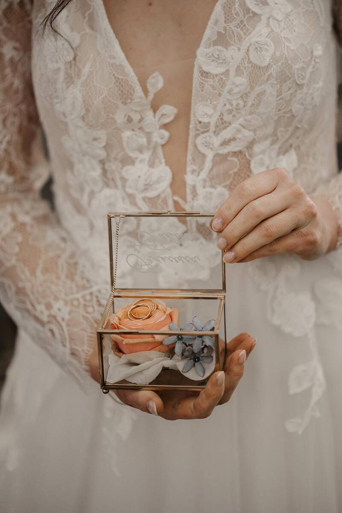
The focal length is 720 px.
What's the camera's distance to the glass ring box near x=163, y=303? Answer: Approximately 484 millimeters
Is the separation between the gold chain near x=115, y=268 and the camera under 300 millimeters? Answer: No
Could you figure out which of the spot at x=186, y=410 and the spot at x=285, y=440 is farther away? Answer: The spot at x=285, y=440
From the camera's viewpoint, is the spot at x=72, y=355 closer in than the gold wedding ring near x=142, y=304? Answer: No
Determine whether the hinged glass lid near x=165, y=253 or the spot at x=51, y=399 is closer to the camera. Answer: The hinged glass lid near x=165, y=253
